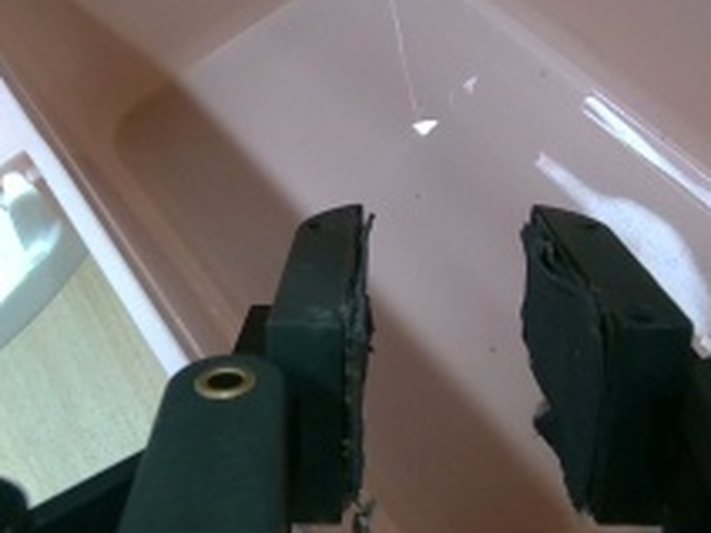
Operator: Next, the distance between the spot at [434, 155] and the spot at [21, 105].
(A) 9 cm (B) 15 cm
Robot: (B) 15 cm
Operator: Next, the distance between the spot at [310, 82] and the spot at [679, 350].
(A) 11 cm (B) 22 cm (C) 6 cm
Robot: (B) 22 cm
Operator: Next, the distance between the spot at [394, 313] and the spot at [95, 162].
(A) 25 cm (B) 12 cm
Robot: (B) 12 cm
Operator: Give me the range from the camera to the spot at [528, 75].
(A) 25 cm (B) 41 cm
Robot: (A) 25 cm
